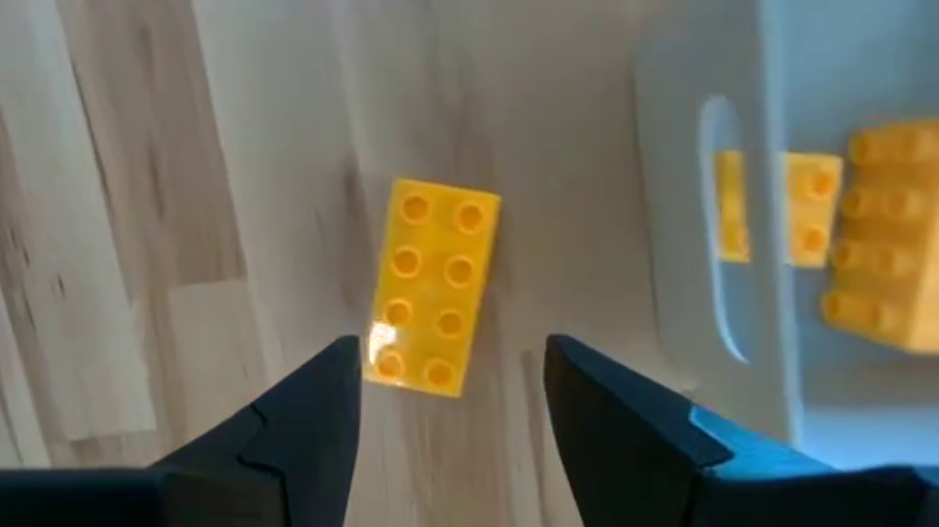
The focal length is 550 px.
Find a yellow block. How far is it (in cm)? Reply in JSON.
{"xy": [433, 288], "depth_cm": 16.5}
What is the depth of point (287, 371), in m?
0.193
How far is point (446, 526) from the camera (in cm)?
20.0
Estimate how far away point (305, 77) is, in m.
0.177
